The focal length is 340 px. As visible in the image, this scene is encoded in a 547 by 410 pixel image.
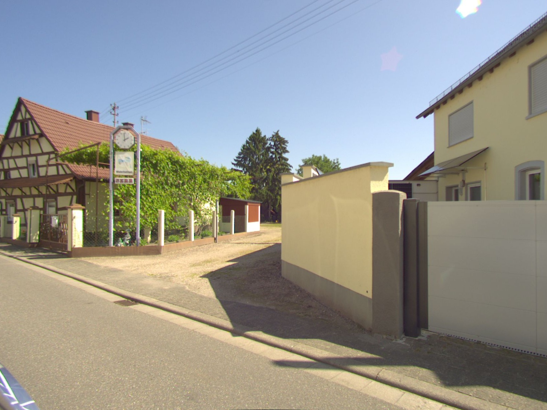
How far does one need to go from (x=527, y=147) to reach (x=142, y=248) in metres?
11.9

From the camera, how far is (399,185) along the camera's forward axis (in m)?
4.15

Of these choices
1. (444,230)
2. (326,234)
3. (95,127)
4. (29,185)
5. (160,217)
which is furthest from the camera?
(95,127)

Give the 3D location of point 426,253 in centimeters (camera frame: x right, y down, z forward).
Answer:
(180, 55, 405)

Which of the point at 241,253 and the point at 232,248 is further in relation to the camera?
the point at 232,248

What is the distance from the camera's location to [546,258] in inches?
132

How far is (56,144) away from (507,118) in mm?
19126

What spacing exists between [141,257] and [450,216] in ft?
31.9

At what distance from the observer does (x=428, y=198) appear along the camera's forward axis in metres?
4.06

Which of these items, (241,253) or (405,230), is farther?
(241,253)

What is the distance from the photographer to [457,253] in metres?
3.84

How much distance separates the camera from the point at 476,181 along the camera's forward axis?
39.5 feet

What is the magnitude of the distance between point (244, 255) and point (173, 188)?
593cm

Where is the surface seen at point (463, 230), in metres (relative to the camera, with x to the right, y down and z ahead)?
(2.12, 0.28, 3.81)

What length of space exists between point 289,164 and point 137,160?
5170 cm

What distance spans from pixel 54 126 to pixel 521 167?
67.9 feet

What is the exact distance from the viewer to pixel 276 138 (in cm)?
6314

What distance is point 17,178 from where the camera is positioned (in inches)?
717

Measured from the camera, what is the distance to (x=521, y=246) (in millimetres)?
3480

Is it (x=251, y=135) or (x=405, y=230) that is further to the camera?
(x=251, y=135)

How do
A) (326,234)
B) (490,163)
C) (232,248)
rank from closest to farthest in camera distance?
(326,234)
(490,163)
(232,248)

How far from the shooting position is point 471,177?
1223 cm

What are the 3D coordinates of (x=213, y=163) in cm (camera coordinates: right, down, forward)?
(-336, -229, 1922)
